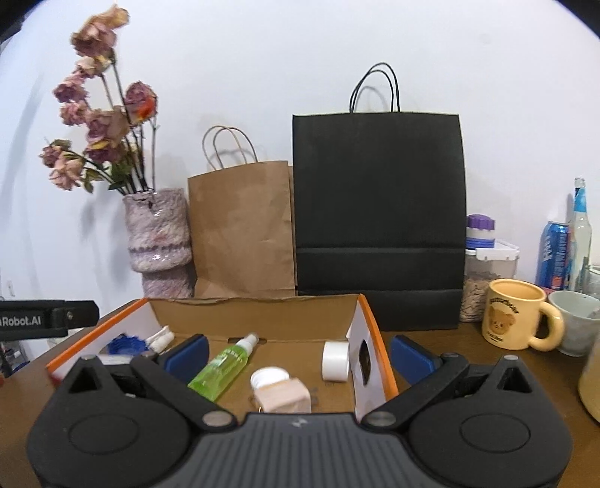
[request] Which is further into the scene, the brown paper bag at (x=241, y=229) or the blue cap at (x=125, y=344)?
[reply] The brown paper bag.
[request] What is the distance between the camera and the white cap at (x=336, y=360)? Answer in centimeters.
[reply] 28.0 cm.
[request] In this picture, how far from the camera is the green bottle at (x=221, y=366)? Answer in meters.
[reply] 0.286 m.
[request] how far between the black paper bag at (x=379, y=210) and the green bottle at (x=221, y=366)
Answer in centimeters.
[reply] 28.9 cm.
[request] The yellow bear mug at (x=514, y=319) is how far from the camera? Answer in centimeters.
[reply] 29.2 cm.
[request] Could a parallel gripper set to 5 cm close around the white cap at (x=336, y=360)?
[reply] Yep.
